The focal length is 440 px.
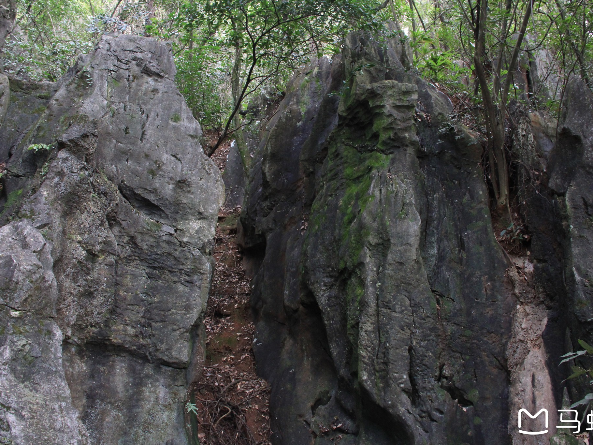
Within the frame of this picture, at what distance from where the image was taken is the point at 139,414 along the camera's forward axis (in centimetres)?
531

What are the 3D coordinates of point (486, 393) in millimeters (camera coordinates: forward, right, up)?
(5602, 2480, -2225)

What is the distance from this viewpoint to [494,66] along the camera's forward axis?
7.41m

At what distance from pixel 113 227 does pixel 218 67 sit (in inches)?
351

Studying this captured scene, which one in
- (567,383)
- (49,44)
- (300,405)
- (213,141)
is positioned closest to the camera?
(567,383)

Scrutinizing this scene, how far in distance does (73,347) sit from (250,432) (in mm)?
2880

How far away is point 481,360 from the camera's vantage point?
19.1 ft

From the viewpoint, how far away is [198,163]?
279 inches

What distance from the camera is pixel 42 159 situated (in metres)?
5.95

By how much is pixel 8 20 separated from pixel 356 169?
21.4 feet

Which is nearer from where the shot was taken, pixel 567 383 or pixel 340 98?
pixel 567 383

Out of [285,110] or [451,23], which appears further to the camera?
[285,110]

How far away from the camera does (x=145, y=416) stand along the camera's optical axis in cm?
533

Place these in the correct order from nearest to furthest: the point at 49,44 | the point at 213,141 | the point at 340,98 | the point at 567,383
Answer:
1. the point at 567,383
2. the point at 340,98
3. the point at 49,44
4. the point at 213,141

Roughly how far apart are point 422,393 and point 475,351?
1.02 metres

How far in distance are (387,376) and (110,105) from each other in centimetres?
581

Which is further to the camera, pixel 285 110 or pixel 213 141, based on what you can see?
pixel 213 141

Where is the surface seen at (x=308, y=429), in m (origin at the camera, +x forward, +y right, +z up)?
(6.12, 0.17, -2.91)

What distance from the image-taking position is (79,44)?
9.85 meters

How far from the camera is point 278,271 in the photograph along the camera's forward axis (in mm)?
8384

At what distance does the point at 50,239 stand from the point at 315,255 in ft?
12.2

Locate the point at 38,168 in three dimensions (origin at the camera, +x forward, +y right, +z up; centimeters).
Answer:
(585, -339, 72)

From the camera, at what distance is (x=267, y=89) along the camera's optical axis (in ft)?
46.8
